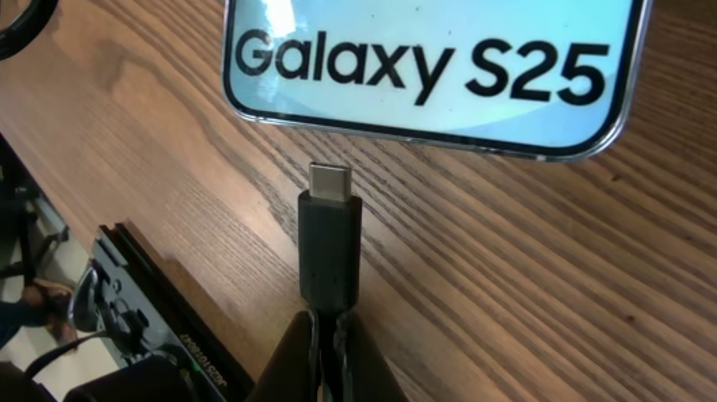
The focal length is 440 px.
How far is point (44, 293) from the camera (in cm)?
179.0
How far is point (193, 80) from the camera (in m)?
0.30
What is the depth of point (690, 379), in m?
0.15
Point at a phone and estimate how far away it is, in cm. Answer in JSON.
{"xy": [449, 37], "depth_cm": 7.0}
